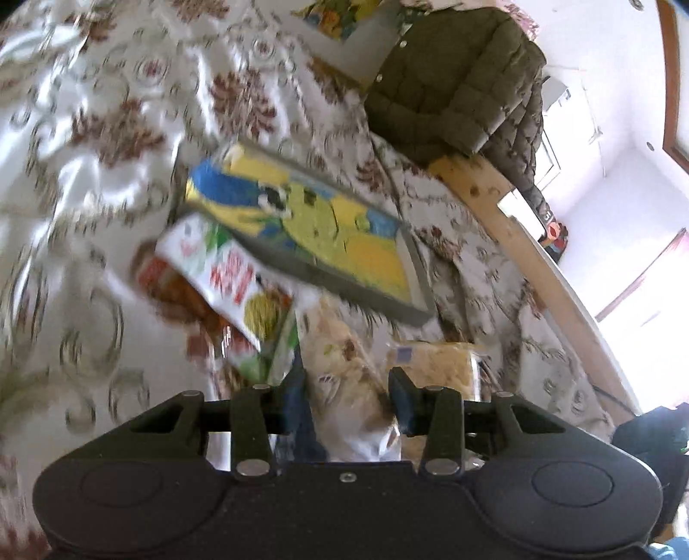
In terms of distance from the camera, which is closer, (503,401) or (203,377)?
(503,401)

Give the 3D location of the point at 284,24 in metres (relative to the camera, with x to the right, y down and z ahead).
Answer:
(-0.215, -0.917, 0.774)

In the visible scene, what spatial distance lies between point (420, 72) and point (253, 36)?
0.489 meters

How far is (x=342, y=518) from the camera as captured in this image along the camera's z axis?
46 mm

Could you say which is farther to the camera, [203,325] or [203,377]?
[203,325]

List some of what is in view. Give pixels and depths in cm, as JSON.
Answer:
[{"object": "orange-red packet", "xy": [168, 280], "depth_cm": 24.3}, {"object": "olive quilted jacket", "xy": [456, 77], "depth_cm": 71.3}, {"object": "light wooden bed rail", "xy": [529, 262], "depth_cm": 62.5}]

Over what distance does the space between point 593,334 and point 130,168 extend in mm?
814

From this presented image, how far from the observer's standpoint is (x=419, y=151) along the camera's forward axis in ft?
2.742

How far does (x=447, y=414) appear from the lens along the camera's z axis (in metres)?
0.082

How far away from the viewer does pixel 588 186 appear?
2248mm

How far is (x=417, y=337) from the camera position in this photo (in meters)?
0.433

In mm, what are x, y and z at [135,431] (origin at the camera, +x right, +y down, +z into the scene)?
(-56, 35, 65)

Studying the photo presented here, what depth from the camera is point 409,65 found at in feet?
2.482

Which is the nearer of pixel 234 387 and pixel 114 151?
pixel 234 387

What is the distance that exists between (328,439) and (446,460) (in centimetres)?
7.0

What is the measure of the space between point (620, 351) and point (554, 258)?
3.523 ft

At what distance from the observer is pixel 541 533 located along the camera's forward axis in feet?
0.119

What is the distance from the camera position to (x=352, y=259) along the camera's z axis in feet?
1.548
